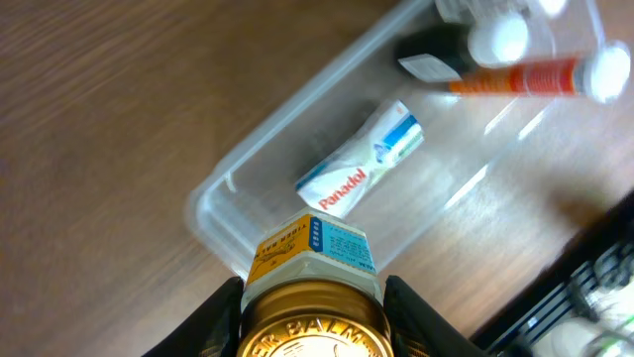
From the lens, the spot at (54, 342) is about 28 cm away.
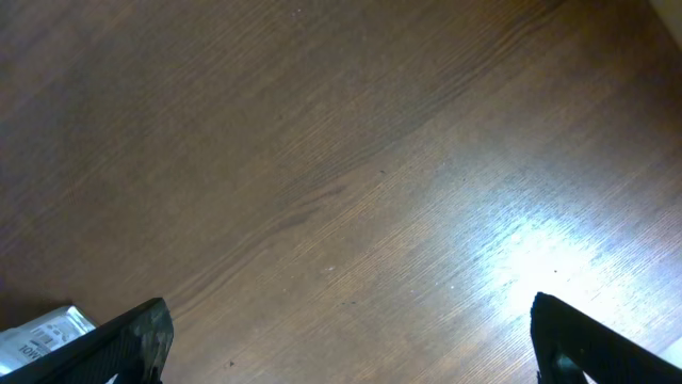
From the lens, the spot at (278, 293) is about 38 cm away.
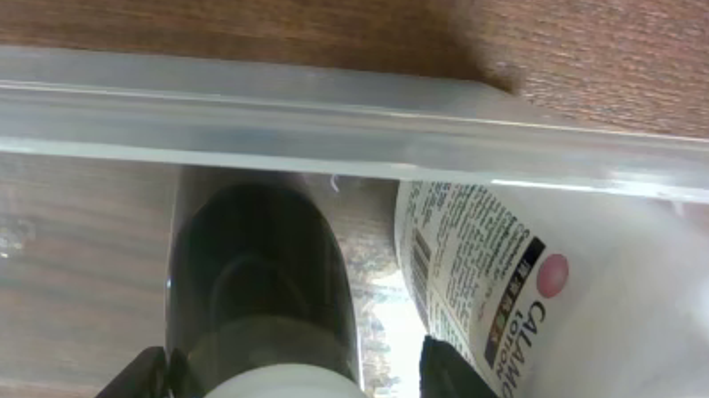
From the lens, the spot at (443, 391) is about 9 cm away.
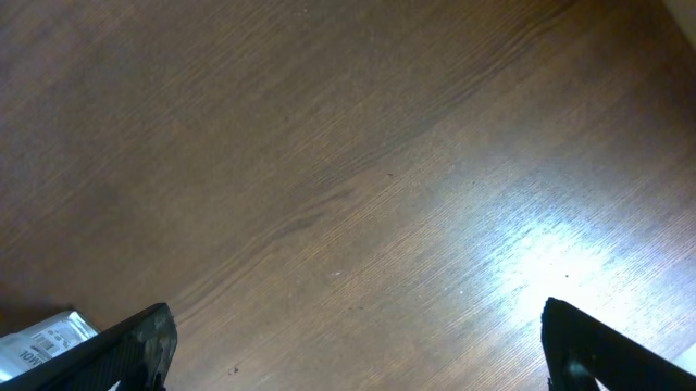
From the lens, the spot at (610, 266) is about 39 cm away.
